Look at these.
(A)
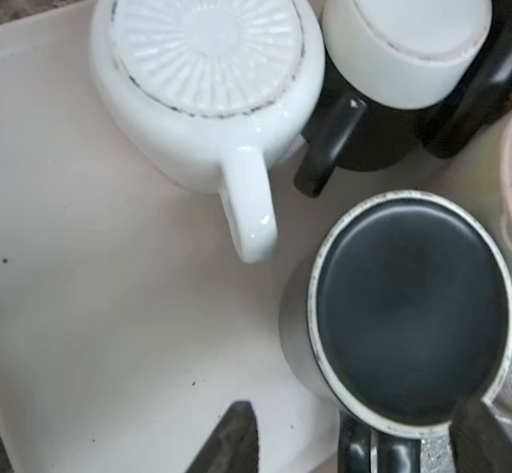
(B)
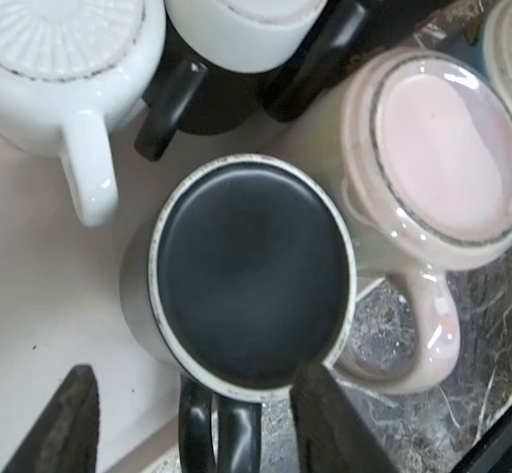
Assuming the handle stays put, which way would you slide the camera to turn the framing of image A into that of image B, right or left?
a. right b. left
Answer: a
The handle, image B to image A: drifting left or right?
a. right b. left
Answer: a
